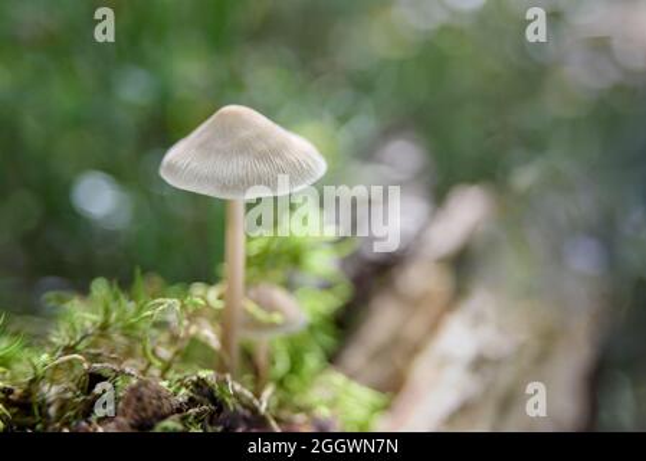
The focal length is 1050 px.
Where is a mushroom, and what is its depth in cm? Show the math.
Position in the image: (235, 180)
Edges: (229, 370), (246, 108)
Apparent size = √((246 - 229)² + (370 - 108)²) = 263 px
Real size ≈ 5.1 cm
Depth = focal length · real size / apparent size = 1050 · 5.1 / 263 = 20.4 cm
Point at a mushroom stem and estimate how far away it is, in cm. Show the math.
Position in the image: (233, 281)
Edges: (230, 373), (236, 200)
Apparent size = √((236 - 230)² + (373 - 200)²) = 173 px
Real size ≈ 3.7 cm
Depth = focal length · real size / apparent size = 1050 · 3.7 / 173 = 22.5 cm
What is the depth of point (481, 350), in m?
0.299
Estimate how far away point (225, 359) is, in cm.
22.9
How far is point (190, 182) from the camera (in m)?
0.201
